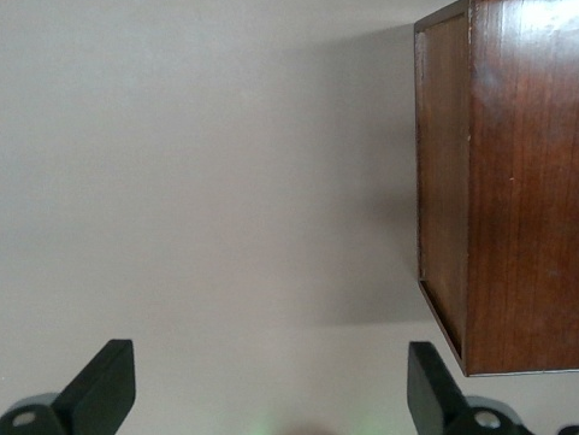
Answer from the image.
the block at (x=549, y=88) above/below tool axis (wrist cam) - 13 cm up
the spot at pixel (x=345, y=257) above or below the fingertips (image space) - above
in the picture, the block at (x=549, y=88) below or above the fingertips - above
